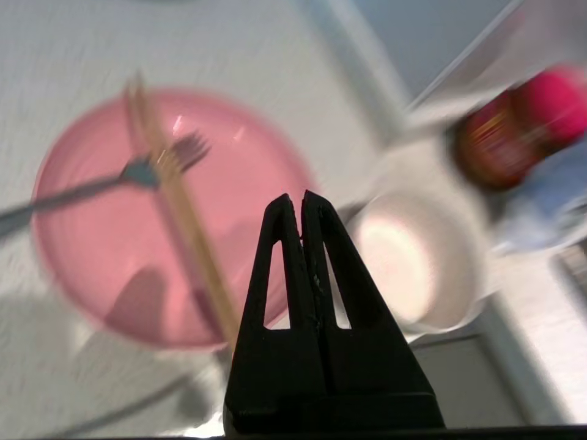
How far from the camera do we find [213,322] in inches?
10.73

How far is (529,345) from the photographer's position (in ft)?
1.232

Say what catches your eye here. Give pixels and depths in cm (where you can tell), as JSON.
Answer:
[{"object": "bowl", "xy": [417, 257]}, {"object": "plate", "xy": [99, 257]}, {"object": "fork", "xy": [63, 195]}, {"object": "chopsticks", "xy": [180, 202], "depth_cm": 28.9}]

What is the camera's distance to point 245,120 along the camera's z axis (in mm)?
343

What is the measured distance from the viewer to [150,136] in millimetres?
300

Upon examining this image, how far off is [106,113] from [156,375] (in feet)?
0.655

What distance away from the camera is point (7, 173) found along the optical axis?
271mm

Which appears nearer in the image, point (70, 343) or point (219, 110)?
point (70, 343)

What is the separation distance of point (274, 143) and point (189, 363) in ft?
0.623

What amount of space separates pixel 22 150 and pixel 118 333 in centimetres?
16.0

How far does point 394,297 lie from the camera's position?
12.70 inches

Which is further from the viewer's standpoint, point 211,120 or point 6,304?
point 211,120

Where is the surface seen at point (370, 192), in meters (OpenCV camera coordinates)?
(0.072, -0.026, 0.381)

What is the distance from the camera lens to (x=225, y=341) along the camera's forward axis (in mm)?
263

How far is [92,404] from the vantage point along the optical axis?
0.232 meters

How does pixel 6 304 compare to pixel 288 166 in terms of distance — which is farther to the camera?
pixel 288 166

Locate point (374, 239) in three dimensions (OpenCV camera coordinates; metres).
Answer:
(0.067, 0.017, 0.336)

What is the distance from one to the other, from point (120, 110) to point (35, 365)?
19.1 centimetres
